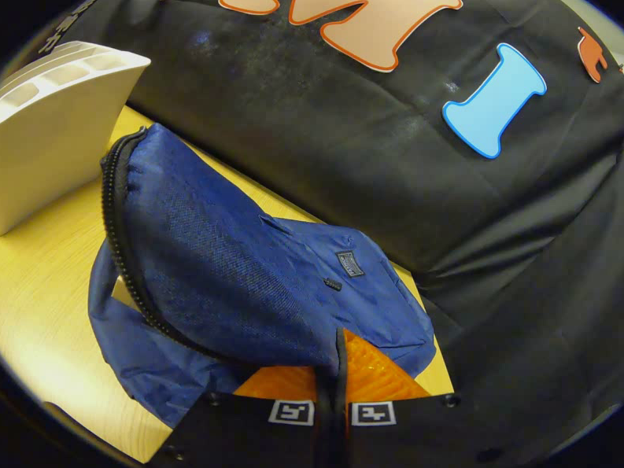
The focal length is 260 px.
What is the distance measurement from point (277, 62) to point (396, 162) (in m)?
0.322

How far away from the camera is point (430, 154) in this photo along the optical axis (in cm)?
43.4

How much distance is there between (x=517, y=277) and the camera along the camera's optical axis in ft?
1.972

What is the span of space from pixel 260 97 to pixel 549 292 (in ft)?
3.150

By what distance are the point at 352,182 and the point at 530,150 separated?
17.62 inches

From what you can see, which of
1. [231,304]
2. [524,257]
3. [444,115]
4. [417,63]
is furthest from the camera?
[524,257]

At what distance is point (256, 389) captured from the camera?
0.269 feet

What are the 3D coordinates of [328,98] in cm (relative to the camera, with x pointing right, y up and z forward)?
(2.4, 27.7, 39.6)

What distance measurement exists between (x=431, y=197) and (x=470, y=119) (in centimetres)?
21.2

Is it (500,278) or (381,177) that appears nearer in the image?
(381,177)

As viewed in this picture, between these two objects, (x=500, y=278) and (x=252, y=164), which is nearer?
(x=252, y=164)

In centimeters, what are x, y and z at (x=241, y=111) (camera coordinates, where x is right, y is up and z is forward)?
(-14.3, 26.7, 42.5)

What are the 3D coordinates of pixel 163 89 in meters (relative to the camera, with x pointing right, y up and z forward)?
(-0.352, 0.362, 0.406)

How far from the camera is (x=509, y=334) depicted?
54.3 cm

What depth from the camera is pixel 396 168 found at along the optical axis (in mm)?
461

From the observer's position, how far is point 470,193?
0.473m

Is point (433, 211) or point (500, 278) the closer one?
point (433, 211)

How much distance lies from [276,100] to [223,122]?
4.79 inches

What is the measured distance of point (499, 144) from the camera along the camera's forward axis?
0.396 metres

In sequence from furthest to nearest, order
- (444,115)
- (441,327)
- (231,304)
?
1. (441,327)
2. (444,115)
3. (231,304)

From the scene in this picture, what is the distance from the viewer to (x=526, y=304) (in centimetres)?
54.1

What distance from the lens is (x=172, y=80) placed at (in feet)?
1.285

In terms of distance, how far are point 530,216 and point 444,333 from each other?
0.505m
